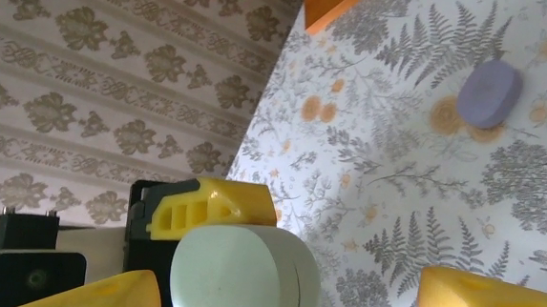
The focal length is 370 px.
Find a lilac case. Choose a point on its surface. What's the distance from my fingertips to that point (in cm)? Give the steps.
Where the fingertips would meet: at (289, 286), depth: about 9.3 cm
Lilac case: at (488, 96), depth: about 31.6 cm
Forward = object depth - fingertip depth = 31.6 - 9.3 = 22.3 cm
Right of the fingertips: about 17.3 cm
Down from the fingertips: about -7.7 cm
Total distance = sqrt(forward^2 + right^2 + down^2) = sqrt(22.3^2 + 17.3^2 + (-7.7)^2) = 29.3 cm
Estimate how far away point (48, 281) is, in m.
0.16
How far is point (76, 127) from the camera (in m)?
0.61
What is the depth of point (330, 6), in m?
0.55
